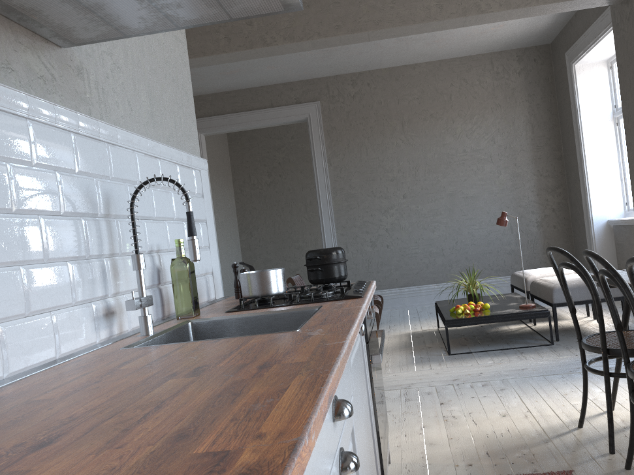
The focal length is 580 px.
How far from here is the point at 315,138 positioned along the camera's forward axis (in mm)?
7994

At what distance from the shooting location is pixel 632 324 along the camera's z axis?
16.4 feet

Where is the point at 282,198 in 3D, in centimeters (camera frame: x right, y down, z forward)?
(-62, -71, 1049)

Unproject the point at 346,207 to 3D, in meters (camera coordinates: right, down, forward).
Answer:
(0.41, -0.41, 7.98)

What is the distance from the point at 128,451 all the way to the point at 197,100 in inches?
316

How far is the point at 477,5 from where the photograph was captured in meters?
4.75

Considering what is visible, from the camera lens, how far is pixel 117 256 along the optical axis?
182 cm

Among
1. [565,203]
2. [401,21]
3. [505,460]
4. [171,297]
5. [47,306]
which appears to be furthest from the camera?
[565,203]

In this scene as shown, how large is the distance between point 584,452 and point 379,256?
5475 mm

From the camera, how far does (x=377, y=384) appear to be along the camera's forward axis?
2204mm

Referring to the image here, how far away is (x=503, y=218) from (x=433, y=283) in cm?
302

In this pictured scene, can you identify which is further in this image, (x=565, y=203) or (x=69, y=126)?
(x=565, y=203)

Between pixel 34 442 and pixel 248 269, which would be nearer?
pixel 34 442

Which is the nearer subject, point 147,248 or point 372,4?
point 147,248

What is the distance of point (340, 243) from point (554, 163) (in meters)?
3.06

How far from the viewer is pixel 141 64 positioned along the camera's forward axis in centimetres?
227

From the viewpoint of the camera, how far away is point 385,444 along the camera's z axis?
2246mm

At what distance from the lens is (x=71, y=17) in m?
1.52

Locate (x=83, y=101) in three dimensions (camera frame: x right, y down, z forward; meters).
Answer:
(-0.71, -0.42, 1.80)

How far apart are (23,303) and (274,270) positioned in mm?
962

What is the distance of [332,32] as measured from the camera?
4.93 meters

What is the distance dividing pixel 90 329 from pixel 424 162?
668 cm

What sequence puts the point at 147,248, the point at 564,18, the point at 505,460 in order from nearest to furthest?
1. the point at 147,248
2. the point at 505,460
3. the point at 564,18
